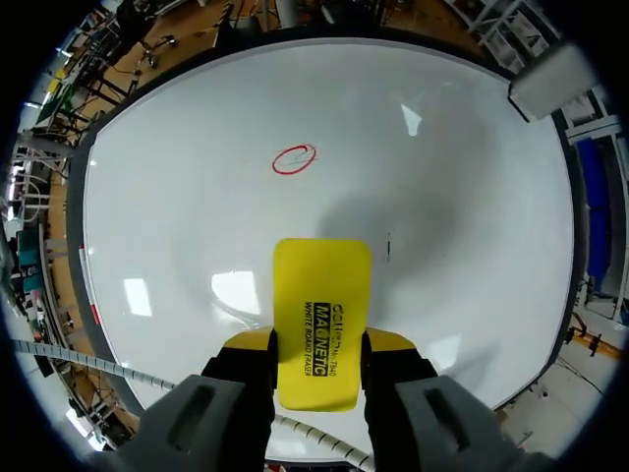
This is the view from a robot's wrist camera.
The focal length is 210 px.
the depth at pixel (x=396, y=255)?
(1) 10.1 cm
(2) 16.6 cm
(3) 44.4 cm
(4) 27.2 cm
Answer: 2
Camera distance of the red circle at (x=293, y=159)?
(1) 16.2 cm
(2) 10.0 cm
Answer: 1
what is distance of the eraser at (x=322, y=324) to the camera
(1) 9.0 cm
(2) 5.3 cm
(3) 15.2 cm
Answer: 1
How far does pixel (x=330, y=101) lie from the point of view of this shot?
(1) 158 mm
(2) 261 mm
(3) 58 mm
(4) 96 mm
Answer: 1
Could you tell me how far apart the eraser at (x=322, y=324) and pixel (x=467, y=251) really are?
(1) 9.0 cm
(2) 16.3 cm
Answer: 2
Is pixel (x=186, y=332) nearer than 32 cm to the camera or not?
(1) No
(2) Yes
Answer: 2
